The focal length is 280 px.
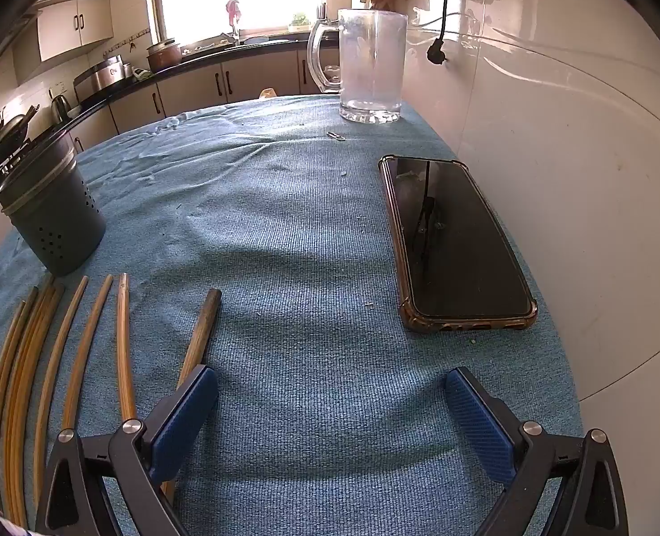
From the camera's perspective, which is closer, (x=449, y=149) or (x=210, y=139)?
(x=449, y=149)

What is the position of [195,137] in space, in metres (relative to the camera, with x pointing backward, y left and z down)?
(-0.299, 0.173, -0.173)

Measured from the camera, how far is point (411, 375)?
0.109 metres

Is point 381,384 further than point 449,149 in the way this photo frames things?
No

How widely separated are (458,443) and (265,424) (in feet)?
0.264

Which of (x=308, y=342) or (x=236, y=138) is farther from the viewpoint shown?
(x=236, y=138)

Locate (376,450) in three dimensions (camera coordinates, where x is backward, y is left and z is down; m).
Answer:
(-0.089, -0.018, 0.070)

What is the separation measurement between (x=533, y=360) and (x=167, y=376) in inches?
7.26

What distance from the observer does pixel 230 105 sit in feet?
1.267

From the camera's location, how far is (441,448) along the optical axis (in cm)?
8.7

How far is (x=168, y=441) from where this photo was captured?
61mm

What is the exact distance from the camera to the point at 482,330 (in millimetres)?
121

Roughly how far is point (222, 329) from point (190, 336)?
1.8cm

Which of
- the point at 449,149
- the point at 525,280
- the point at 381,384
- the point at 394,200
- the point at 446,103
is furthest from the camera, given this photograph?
the point at 446,103

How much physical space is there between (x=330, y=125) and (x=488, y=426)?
0.320 m

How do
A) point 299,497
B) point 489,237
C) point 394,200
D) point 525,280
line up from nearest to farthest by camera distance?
point 299,497 < point 525,280 < point 489,237 < point 394,200

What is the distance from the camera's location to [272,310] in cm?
13.2

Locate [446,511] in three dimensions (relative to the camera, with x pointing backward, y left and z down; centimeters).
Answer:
(-6.7, -4.6, 9.3)

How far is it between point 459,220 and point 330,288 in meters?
0.097

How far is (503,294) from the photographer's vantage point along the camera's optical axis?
126 mm

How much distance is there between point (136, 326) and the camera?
126 millimetres

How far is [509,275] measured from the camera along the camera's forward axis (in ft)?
0.439

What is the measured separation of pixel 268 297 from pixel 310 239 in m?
0.046
